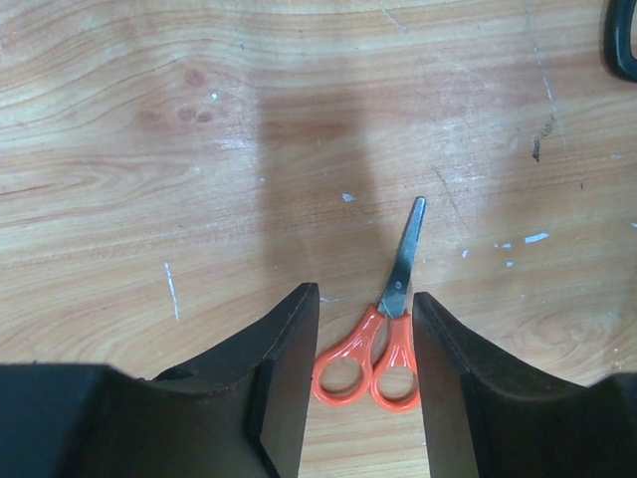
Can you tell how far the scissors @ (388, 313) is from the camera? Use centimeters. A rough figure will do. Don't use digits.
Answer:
Sixteen centimetres
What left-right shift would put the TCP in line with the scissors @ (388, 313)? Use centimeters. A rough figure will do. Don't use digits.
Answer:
Right by one centimetre
